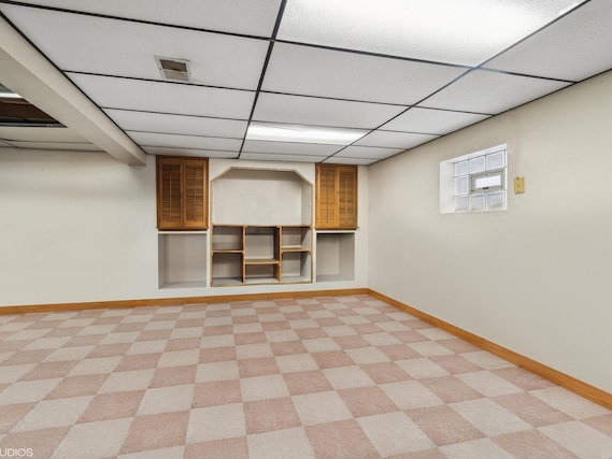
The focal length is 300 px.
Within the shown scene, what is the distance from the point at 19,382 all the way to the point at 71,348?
2.28 ft

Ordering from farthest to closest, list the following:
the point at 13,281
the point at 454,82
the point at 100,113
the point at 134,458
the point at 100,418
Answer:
the point at 13,281
the point at 100,113
the point at 454,82
the point at 100,418
the point at 134,458

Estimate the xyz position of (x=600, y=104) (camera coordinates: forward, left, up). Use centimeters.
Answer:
(241, -223, 95)

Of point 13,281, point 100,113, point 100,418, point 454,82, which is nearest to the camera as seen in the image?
point 100,418

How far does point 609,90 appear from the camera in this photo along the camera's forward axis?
236 centimetres

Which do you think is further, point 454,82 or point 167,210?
point 167,210

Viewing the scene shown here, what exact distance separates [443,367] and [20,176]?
6149mm

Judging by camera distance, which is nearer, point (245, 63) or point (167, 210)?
point (245, 63)

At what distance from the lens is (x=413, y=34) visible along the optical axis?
181 cm

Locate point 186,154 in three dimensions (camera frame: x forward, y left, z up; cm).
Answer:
(480, 195, 122)

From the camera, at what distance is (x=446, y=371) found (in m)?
2.86

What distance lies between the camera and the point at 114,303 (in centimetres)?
469

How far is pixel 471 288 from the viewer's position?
357cm

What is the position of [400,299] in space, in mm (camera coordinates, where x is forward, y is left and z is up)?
(4919, -1506, -1124)

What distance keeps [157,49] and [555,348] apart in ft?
12.8

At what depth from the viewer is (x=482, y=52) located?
79.3 inches

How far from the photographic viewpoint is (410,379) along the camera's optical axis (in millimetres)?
2680

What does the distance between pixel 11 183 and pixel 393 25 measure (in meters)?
5.57

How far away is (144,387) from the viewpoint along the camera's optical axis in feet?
8.05

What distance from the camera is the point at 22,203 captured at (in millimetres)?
4346

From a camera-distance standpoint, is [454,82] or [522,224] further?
[522,224]

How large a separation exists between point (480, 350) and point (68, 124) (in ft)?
15.8

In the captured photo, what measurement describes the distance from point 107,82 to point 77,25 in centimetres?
74
